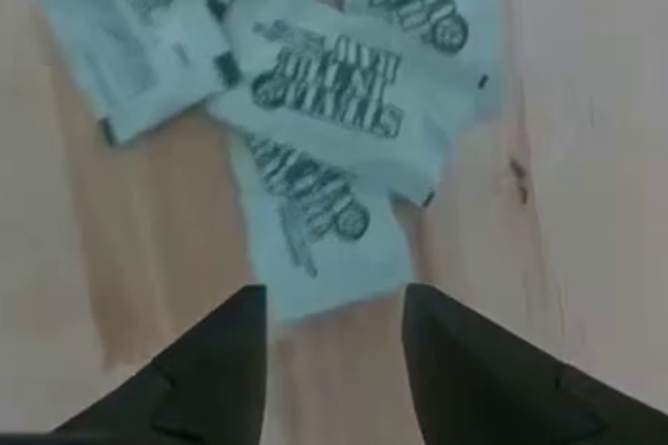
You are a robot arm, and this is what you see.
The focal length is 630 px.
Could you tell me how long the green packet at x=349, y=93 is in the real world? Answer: 5.8 cm
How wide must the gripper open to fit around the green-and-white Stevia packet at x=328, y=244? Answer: 3.2 cm
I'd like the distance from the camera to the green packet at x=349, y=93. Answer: 14.2 cm
